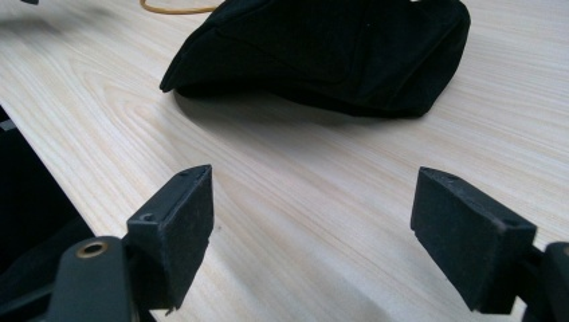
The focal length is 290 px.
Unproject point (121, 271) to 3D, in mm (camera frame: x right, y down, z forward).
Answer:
(-30, 21, 54)

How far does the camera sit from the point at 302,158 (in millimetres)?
184

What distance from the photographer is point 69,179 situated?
17.9cm

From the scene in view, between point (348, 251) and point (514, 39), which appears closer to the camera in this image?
point (348, 251)

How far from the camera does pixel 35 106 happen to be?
24.1 cm

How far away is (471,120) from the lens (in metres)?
0.21

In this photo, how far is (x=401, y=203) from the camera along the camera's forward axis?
0.16 meters

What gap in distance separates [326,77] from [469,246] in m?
0.13

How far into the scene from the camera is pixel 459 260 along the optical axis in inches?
2.97

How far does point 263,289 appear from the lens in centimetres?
12.7

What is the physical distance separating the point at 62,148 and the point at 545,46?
435 mm

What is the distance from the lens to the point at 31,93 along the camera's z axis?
25.8 cm

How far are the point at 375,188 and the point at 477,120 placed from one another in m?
0.11

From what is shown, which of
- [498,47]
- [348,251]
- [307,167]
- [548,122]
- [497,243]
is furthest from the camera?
[498,47]

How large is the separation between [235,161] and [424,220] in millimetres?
120

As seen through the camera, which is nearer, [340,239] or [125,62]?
[340,239]

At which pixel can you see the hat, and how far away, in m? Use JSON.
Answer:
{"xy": [322, 54], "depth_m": 0.160}

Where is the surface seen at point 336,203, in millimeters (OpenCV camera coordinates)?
(28, 23, 159)
